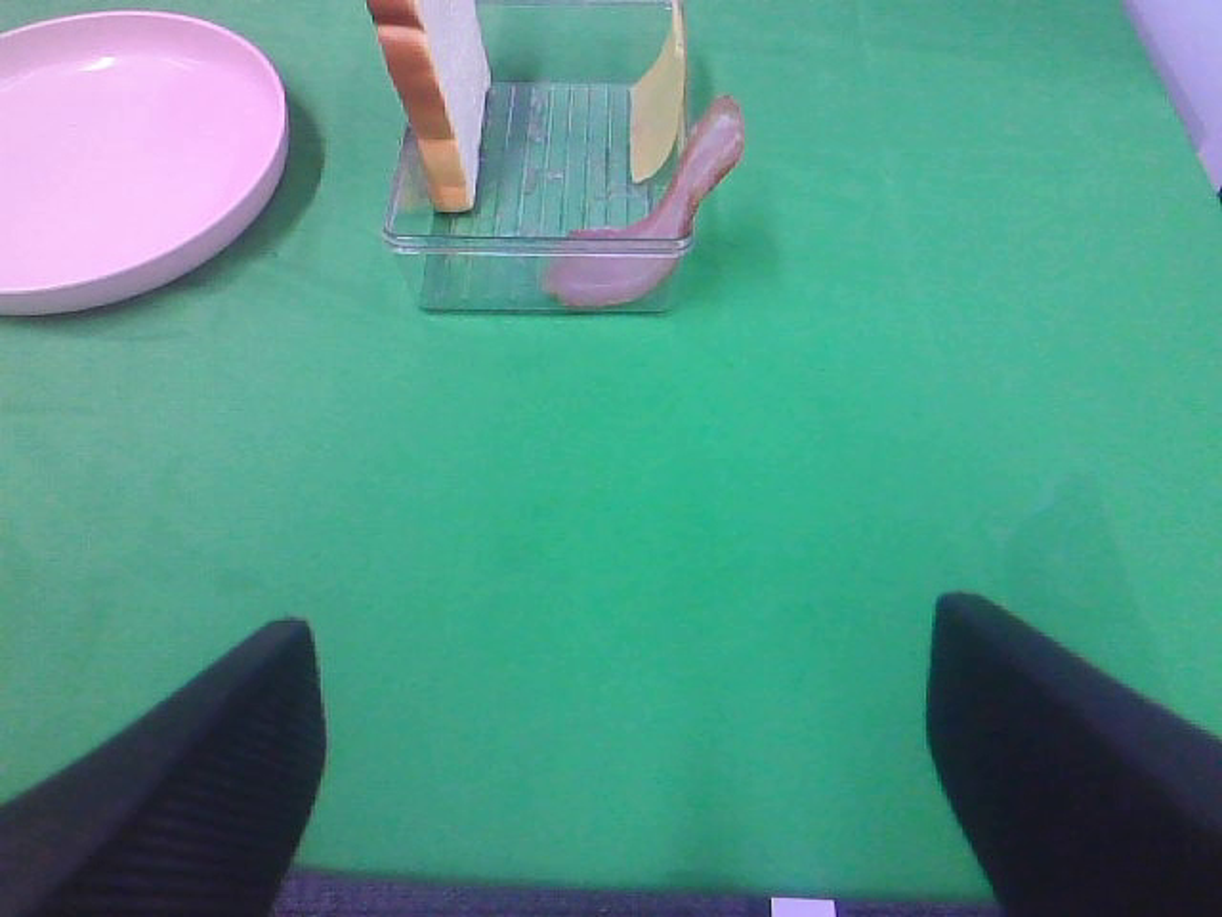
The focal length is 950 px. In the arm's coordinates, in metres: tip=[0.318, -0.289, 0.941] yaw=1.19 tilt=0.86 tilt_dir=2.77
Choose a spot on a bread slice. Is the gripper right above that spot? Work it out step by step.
Bread slice: pixel (430, 39)
Where the gripper would land: (600, 838)
Error right in the image ≈ -0.071 m
Error up in the image ≈ 0.302 m
Image right, in the arm's axes = (cos(yaw), sin(yaw)) = (cos(1.19), sin(1.19)) = (0.372, 0.928)
Image up, in the arm's axes = (-sin(yaw), cos(yaw)) = (-0.928, 0.372)
Move = error right × image right + error up × image up = -0.071 × (0.372, 0.928) + 0.302 × (-0.928, 0.372) = (-0.307, 0.046) m
New position = tip + move = (0.318, -0.289) + (-0.307, 0.046) = (0.011, -0.243) m
Length of the move = √((-0.307)² + 0.046²) = 0.310 m
Lined up (within 0.02 m)? 0.310 ≥ 0.02, so no
